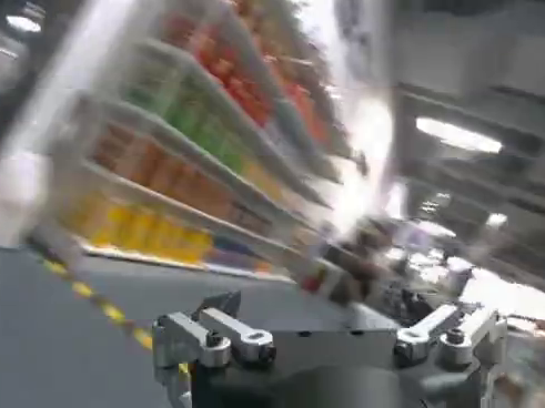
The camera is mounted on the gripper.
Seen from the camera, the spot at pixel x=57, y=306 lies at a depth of 127.4 centimetres.
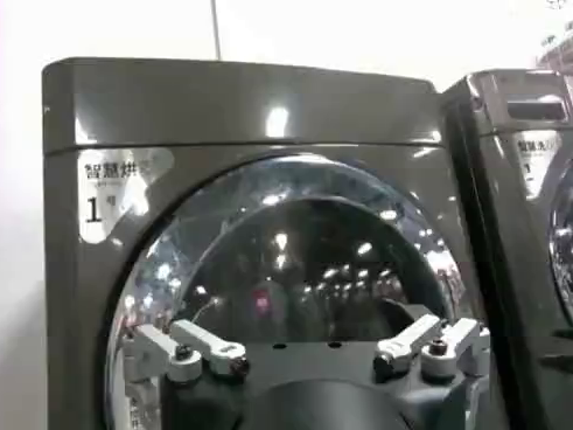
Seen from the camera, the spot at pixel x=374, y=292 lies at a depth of 57.5 centimetres.
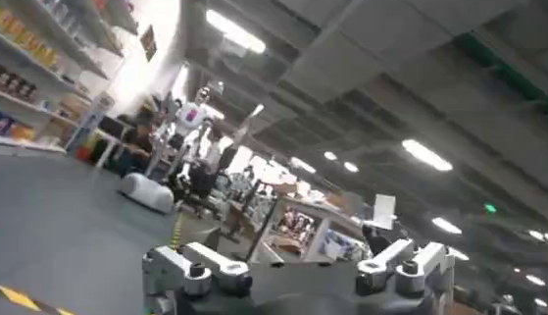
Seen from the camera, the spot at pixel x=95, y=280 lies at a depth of 138.9 centimetres.
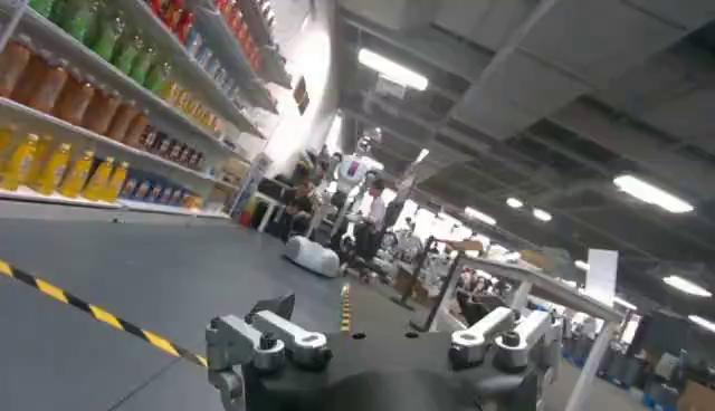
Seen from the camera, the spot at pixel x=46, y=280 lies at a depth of 114.9 centimetres.
